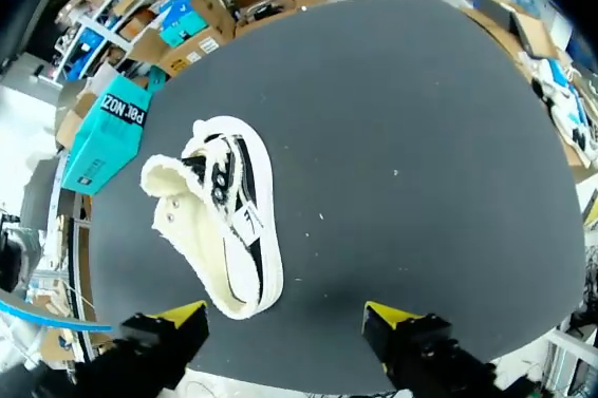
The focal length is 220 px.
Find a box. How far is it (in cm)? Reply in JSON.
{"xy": [108, 135], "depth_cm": 36.3}
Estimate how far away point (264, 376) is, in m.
0.239
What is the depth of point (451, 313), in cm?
16.7
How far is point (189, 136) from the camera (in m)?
0.364
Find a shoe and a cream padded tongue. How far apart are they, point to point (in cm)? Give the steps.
Shoe: at (213, 211), depth ≈ 18.4 cm
Cream padded tongue: at (188, 219), depth ≈ 23.8 cm
Offset across the image ≈ 4.9 cm
Depth offset = 23.8 - 18.4 = 5.4 cm
Distance = √(offset across the image² + depth offset²) = √(4.9² + 5.4²) = 7.3 cm
